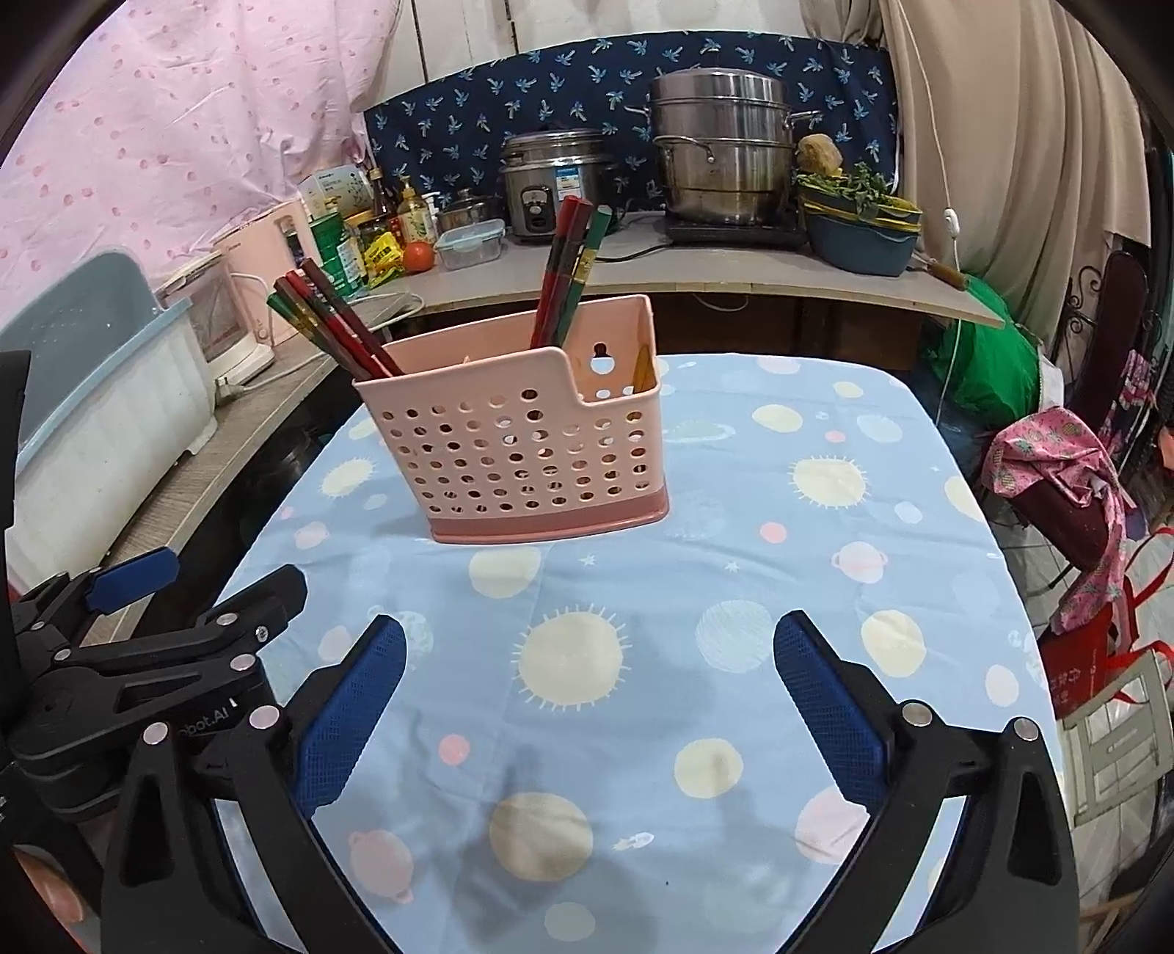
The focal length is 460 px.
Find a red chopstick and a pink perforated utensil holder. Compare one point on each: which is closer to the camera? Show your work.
Red chopstick: at (295, 279), depth ≈ 20.0 cm
Pink perforated utensil holder: at (511, 442), depth ≈ 27.5 cm
Depths: 20.0 < 27.5
Closer to the camera: red chopstick
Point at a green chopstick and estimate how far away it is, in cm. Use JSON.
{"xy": [601, 220], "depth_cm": 18.1}
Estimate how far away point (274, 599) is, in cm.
11.7
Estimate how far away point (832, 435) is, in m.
0.367
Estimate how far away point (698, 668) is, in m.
0.238
